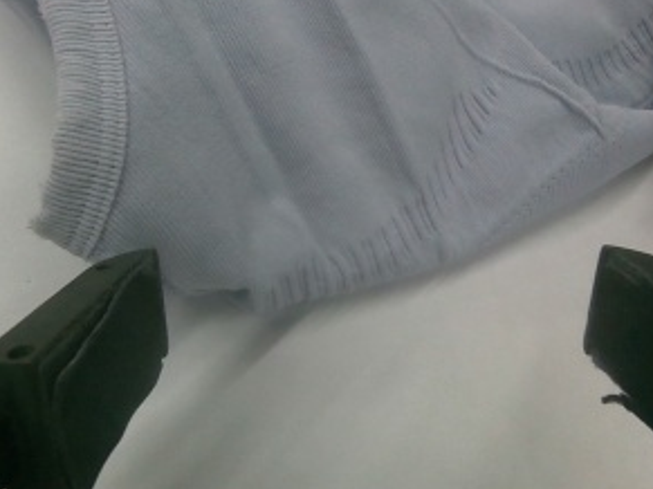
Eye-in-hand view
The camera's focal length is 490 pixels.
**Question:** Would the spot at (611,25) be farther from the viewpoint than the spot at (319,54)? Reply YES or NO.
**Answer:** YES.

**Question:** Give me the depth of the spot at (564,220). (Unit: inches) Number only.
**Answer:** 7.9

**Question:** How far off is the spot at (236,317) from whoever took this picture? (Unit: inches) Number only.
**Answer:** 5.8

